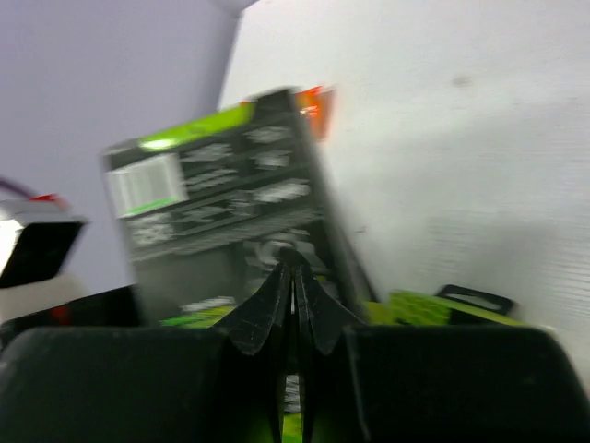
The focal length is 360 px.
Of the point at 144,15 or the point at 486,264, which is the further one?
the point at 144,15

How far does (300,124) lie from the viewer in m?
0.152

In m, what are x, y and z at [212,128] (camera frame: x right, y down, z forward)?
(-0.035, -0.040, 0.158)

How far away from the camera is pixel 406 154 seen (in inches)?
14.29

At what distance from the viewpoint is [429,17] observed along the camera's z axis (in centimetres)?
38.0

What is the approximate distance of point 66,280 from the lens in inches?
8.69

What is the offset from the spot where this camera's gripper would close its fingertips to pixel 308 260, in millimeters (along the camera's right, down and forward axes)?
(9, -2, 1)

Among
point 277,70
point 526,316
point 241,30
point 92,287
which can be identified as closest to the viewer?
point 526,316

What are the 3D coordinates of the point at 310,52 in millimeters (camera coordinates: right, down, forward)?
(25, -242, 521)

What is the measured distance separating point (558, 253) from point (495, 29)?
0.207 meters

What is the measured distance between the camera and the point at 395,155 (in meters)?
0.371

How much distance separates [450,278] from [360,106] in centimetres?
22.4

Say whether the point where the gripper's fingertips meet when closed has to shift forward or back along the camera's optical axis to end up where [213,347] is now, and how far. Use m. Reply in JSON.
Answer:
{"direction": "back", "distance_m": 0.111}

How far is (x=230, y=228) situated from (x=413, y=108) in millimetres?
286

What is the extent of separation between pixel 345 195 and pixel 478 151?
0.146 metres

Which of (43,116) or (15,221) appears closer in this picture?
(15,221)

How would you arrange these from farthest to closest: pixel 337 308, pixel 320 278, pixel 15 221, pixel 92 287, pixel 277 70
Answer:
1. pixel 92 287
2. pixel 277 70
3. pixel 15 221
4. pixel 320 278
5. pixel 337 308

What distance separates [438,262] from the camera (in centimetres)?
31.3

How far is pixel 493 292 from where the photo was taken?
0.904 feet

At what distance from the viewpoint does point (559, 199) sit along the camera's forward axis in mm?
258

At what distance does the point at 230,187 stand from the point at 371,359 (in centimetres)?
13.1

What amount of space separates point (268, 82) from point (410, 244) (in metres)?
0.378

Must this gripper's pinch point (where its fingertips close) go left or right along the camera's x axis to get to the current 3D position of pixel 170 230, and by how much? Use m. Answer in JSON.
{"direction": "left", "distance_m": 0.052}

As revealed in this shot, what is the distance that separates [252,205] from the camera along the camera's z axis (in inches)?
6.05

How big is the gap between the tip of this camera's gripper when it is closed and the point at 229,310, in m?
0.032

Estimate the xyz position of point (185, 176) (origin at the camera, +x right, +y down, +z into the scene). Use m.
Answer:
(-0.047, -0.019, 0.160)

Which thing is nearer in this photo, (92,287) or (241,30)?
(92,287)
